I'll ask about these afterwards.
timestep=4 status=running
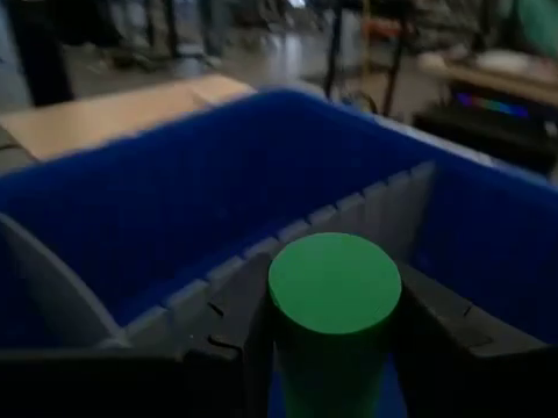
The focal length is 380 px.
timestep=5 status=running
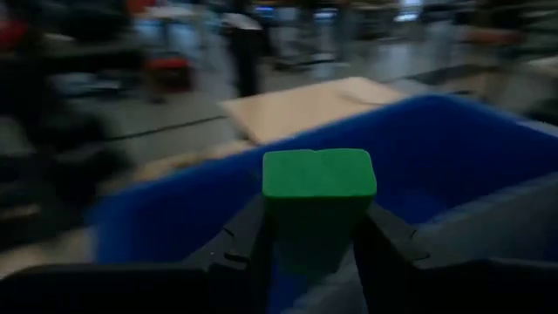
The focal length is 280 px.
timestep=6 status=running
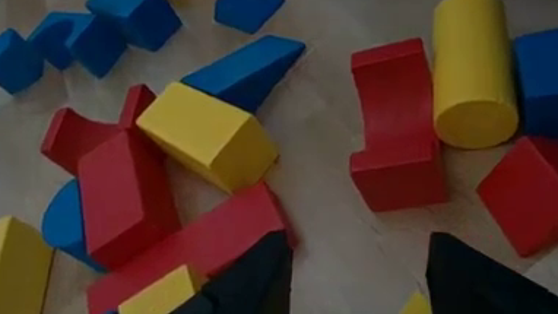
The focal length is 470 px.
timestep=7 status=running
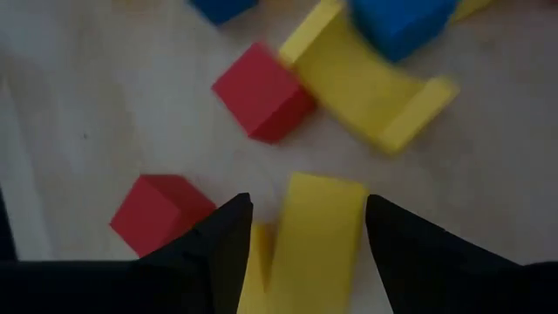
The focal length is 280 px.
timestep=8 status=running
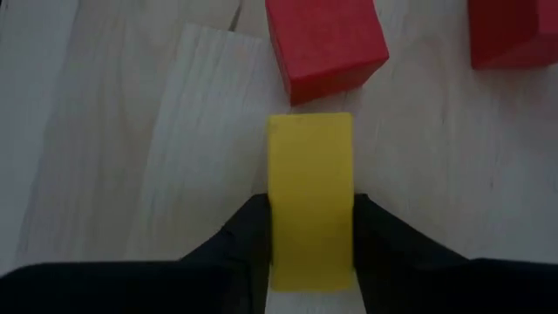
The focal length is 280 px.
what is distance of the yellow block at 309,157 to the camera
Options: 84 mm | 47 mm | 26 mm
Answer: 84 mm
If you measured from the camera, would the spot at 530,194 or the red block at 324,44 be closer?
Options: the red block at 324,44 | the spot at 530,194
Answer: the red block at 324,44
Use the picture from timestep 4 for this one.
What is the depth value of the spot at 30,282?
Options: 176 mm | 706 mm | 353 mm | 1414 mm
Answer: 353 mm
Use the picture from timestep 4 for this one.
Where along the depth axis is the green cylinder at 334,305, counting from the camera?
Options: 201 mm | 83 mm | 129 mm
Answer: 83 mm
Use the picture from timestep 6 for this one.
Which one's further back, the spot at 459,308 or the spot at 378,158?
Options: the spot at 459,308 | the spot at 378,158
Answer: the spot at 378,158
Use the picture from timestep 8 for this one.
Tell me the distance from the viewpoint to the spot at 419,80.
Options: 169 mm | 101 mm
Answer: 101 mm
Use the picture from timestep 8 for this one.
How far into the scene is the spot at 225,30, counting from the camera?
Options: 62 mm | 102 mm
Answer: 102 mm
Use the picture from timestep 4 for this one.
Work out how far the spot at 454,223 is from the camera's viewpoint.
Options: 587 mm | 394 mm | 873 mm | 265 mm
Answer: 394 mm
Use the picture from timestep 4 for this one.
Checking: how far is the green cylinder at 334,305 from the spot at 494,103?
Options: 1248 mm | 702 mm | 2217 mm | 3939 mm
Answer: 2217 mm
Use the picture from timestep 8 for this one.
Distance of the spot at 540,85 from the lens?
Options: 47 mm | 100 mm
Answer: 100 mm
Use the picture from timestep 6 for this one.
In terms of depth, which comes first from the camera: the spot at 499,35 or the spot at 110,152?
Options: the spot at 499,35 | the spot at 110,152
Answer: the spot at 499,35
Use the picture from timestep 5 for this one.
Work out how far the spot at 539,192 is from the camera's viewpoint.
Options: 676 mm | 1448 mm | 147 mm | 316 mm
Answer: 316 mm
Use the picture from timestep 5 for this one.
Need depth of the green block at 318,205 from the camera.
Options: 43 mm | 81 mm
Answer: 81 mm
